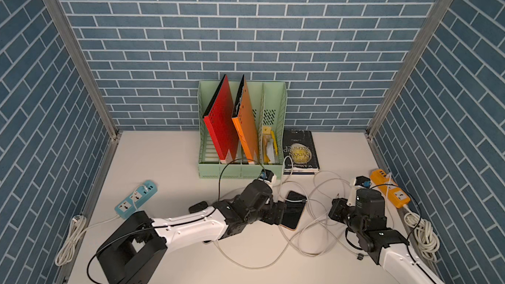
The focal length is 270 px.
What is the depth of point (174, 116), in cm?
121.7
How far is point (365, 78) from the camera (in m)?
1.065
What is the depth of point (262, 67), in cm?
102.0
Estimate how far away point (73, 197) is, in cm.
96.7
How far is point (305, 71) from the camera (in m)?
1.034
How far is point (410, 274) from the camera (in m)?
0.514
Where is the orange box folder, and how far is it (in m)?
(243, 119), 0.893 m
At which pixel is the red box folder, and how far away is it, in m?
(220, 120), 0.860 m
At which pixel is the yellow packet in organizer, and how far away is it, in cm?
(270, 147), 111.8 cm
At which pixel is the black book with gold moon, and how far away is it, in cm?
(298, 145), 115.1 cm
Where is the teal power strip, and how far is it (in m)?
(125, 207), 0.955 m
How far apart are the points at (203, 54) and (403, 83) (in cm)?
77.9
